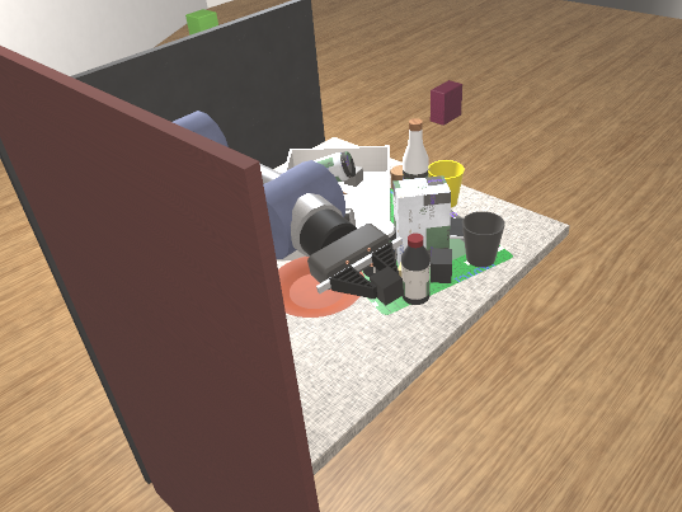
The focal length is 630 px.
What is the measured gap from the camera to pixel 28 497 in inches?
75.99

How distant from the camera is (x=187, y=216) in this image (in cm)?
78.7

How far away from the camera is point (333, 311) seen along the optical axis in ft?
4.028

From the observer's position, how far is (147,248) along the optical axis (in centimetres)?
93.9

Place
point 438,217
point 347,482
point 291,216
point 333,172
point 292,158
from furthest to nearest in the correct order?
1. point 347,482
2. point 292,158
3. point 333,172
4. point 438,217
5. point 291,216

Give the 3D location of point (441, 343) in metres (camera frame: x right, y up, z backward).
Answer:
(0.185, -0.161, -1.163)

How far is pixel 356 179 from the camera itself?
1608 mm

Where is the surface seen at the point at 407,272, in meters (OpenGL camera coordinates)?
(0.127, -0.032, -1.210)

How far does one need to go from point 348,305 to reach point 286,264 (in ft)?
0.634

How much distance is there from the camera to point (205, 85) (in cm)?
153.4

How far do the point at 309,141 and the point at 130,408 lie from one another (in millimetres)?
880

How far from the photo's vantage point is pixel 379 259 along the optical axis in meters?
0.778

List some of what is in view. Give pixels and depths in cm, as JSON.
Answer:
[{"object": "block", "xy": [441, 266], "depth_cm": 127.2}, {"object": "cup", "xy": [479, 244], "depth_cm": 128.3}, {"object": "box", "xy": [422, 211], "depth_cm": 125.6}]

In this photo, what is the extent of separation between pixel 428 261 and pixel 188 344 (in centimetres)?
46.7

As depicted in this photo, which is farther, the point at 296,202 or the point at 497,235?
the point at 497,235

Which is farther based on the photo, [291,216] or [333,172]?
[333,172]

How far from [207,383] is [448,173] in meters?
0.791

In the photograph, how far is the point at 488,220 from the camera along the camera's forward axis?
1.334 m
